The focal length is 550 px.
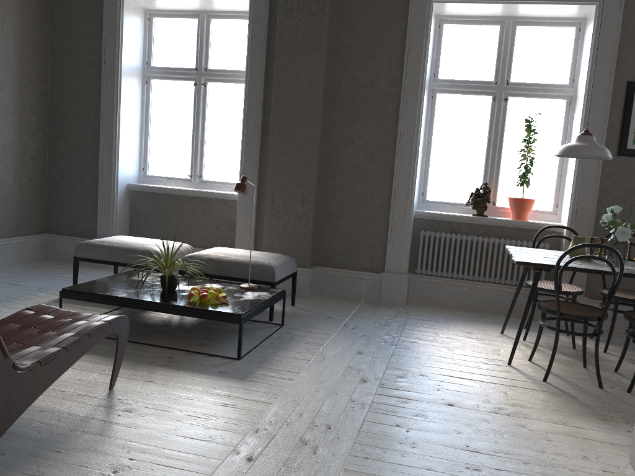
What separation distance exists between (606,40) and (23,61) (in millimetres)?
5440

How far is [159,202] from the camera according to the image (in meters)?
5.90

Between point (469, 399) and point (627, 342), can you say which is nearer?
point (469, 399)

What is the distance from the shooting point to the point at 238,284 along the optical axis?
13.8 ft

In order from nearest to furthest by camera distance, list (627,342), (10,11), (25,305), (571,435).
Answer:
1. (571,435)
2. (627,342)
3. (25,305)
4. (10,11)

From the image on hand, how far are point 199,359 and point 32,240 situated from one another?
3.44 meters

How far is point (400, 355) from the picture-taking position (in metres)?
3.77

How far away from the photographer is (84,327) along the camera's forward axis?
8.79 feet

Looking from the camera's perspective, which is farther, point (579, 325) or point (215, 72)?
point (215, 72)

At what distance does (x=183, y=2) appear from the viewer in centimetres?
550

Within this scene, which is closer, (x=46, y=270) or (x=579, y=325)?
(x=579, y=325)

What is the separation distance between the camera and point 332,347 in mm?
3826

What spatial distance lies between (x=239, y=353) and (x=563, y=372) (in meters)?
2.15

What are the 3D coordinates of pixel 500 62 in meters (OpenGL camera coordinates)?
(1.49, 1.65, -5.16)

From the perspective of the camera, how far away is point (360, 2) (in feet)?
16.4

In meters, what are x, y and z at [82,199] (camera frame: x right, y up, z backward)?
(-2.76, 0.41, -5.86)

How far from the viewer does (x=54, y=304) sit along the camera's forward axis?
434 centimetres

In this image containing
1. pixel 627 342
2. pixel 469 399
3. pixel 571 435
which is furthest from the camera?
pixel 627 342

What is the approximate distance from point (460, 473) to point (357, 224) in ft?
10.3

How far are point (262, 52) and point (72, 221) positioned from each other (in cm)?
276

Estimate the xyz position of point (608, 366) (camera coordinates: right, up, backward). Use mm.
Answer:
(1899, -914, -3901)

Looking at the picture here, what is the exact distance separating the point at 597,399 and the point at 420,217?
2440 millimetres

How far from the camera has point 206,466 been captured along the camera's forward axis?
86.9 inches
